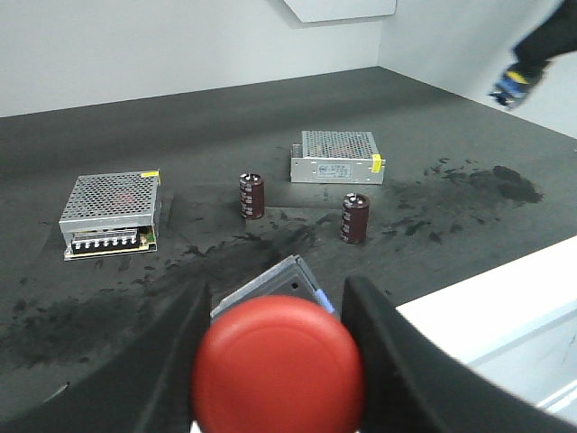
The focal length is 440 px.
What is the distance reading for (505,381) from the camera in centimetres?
42.7

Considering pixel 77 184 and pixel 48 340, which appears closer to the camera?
pixel 48 340

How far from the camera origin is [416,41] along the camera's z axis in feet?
3.439

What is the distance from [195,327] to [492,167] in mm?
680

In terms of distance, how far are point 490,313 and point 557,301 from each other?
0.077 metres

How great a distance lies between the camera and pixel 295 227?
53.7 centimetres

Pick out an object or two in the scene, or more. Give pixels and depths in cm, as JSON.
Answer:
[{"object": "red-capped switch", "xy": [278, 382], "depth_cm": 8.5}]

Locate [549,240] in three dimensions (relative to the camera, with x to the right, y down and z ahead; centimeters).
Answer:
(31.3, 5.0, 51.9)

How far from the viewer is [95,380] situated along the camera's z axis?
0.238ft

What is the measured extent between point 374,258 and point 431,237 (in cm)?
8.3

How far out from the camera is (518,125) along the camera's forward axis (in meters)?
0.821

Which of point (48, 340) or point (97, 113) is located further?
point (97, 113)

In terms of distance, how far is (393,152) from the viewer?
721 mm

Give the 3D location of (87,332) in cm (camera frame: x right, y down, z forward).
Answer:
(-17.0, 12.0, 39.9)

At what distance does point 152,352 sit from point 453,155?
0.705 meters

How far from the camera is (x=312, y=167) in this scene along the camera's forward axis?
24.37 inches

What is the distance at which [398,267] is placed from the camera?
475 mm

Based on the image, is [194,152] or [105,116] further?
[105,116]
